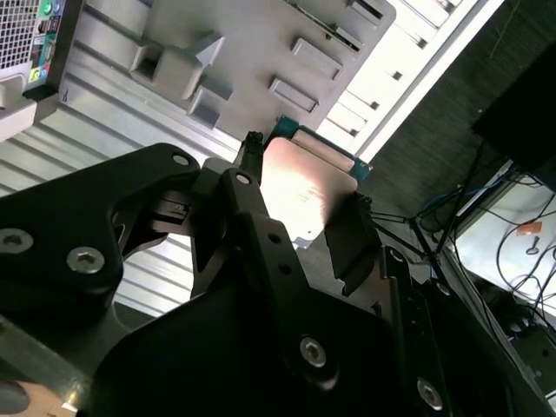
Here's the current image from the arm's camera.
Query: From where this photo was taken, how far away is the surface at [495, 87], in cm?
Result: The camera is 119.1 centimeters from the surface at [495, 87].
Query: Which one is farther, camera-wise: the surface at [545, 288] or the surface at [127, 301]?
Result: the surface at [545, 288]
Query: Tell me how far into the scene the surface at [110, 162] sits, measured from the camera. Use cm.
Result: Its depth is about 9.0 centimeters.
Query: Need the closer of the surface at [526, 222] and the surface at [211, 168] to the camera.
Result: Going with the surface at [211, 168].
